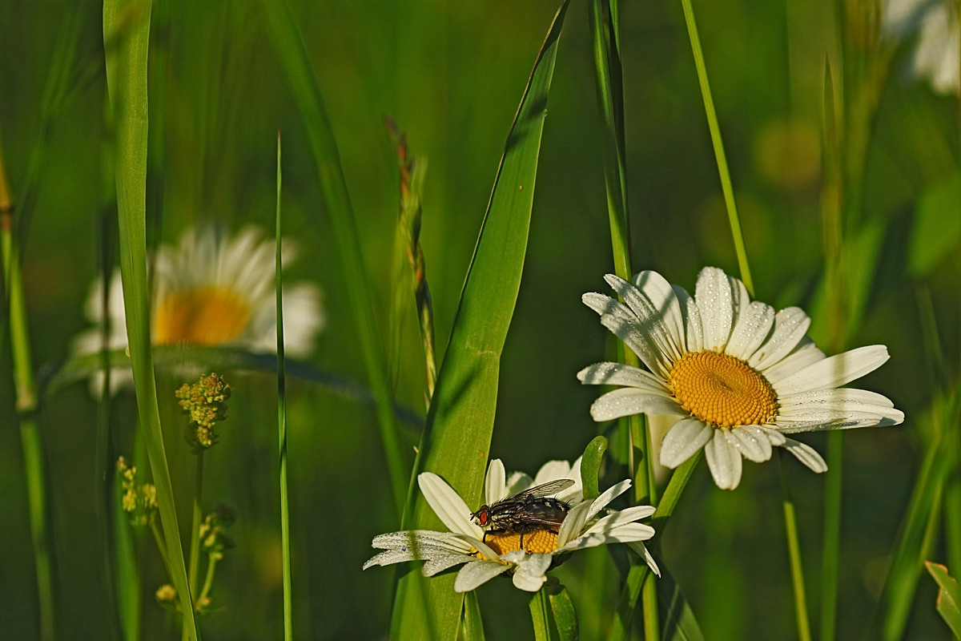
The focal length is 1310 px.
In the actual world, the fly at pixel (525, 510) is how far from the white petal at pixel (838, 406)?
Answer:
Roughly 1.6 in in a straight line.
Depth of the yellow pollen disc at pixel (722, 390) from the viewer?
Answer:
About 6.3 in from the camera.
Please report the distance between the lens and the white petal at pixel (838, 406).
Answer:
Estimated at 6.2 in.
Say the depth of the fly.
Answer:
The fly sits about 6.1 in away.
